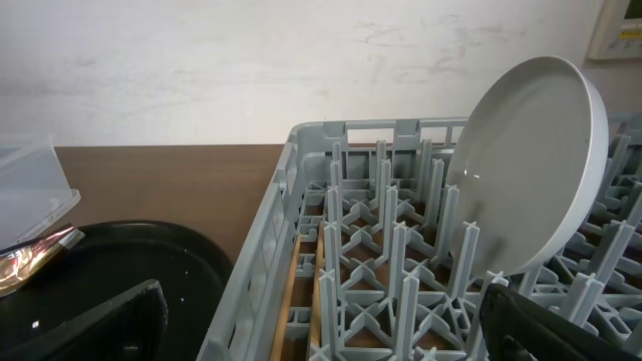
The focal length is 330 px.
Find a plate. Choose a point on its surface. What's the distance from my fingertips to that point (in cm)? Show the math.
Where the fingertips would meet: at (317, 298), depth ≈ 9.5 cm
Plate: at (531, 159), depth ≈ 26.8 cm
Forward = object depth − fingertip depth = 26.8 − 9.5 = 17.3 cm
Right of the fingertips ≈ 17.7 cm
Down from the fingertips ≈ -5.1 cm
Straight-line distance = √(forward² + right² + down²) = √(17.3² + 17.7² + (-5.1)²) = 25.3 cm
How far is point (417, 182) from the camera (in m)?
0.43
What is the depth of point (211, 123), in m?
0.65
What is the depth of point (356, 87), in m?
0.58
